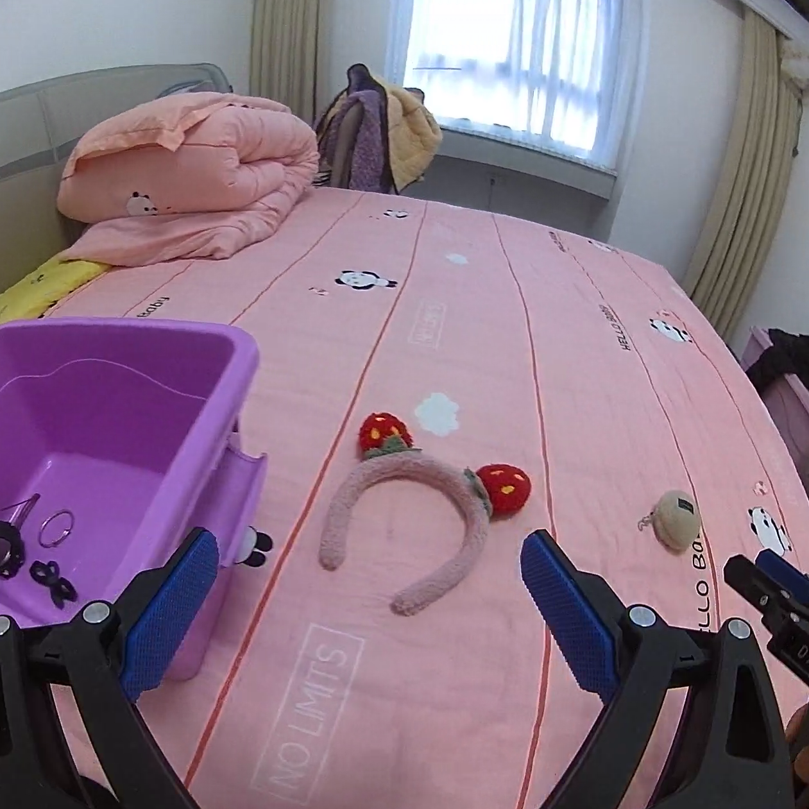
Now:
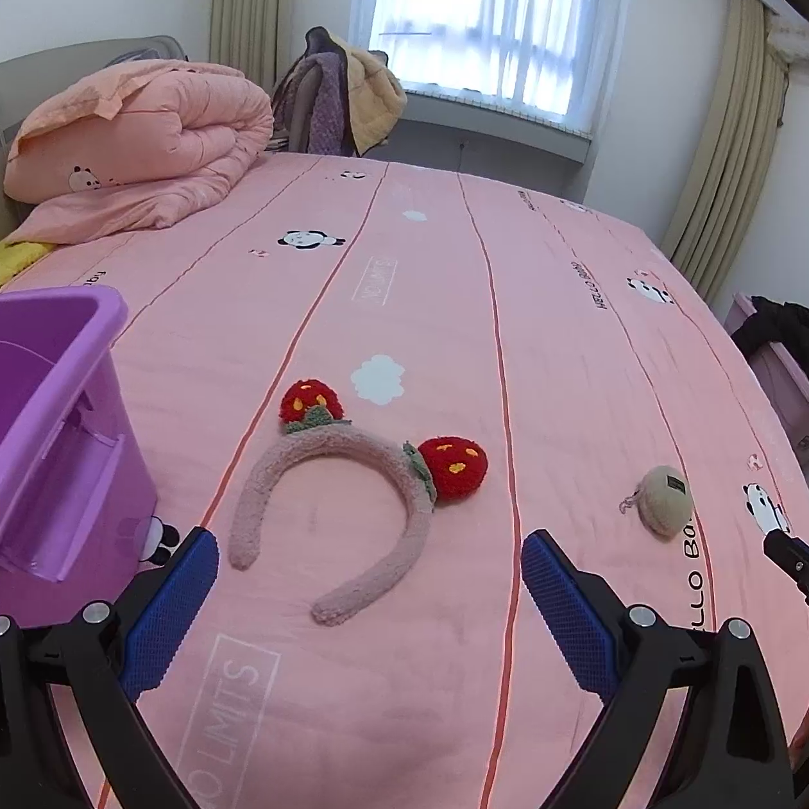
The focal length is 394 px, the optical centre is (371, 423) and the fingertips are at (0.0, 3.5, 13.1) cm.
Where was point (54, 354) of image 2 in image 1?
[170, 379]
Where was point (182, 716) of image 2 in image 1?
[275, 695]
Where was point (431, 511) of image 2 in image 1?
[488, 524]
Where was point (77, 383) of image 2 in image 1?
[233, 412]
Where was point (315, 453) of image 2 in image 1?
[390, 476]
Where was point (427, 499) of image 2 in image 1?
[485, 514]
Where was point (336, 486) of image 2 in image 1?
[407, 503]
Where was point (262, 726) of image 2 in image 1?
[348, 700]
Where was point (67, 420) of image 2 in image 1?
[225, 441]
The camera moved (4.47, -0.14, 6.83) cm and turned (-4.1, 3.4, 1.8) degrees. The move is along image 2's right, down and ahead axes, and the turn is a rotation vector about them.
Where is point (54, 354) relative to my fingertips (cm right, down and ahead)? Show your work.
In image 1: (170, 379)
Lens distortion: too large to triangulate
Depth by eye ≈ 22.2 cm
Right of the camera ≈ -23.8 cm
Down from the camera ≈ -5.2 cm
Offset = (right, down, depth) - fingertips = (-23.8, -5.2, 22.2) - (0.0, 3.5, 13.1) = (-23.8, -8.7, 9.1) cm
If I closed now, would that point be between the fingertips? no
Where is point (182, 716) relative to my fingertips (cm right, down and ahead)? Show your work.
In image 1: (275, 695)
Lens distortion: too large to triangulate
Depth by eye ≈ 18.7 cm
Right of the camera ≈ -12.7 cm
Down from the camera ≈ 19.7 cm
Offset = (right, down, depth) - fingertips = (-12.7, 19.7, 18.7) - (0.0, 3.5, 13.1) = (-12.7, 16.2, 5.6) cm
If I closed now, would that point be between the fingertips? no
